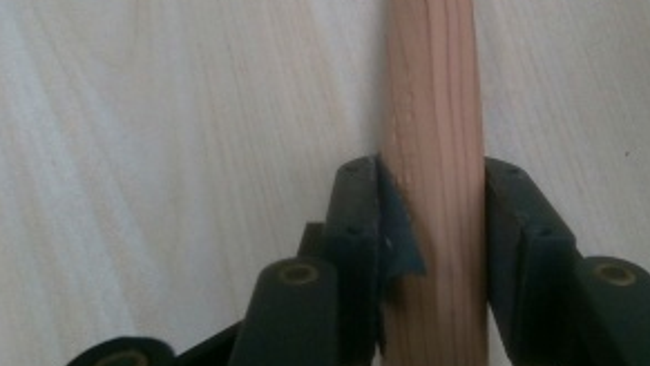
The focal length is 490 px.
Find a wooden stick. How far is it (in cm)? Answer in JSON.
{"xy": [432, 141], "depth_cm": 8.5}
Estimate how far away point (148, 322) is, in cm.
10.9
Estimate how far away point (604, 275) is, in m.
0.068
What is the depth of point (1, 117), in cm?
11.3
